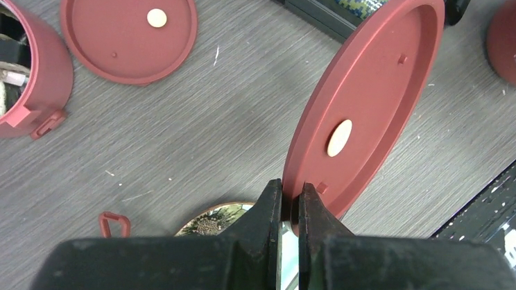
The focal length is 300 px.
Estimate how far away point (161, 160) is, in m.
0.358
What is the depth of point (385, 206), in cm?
41.8
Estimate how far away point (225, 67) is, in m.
0.369
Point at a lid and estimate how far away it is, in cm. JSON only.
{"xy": [129, 22], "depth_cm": 34.2}
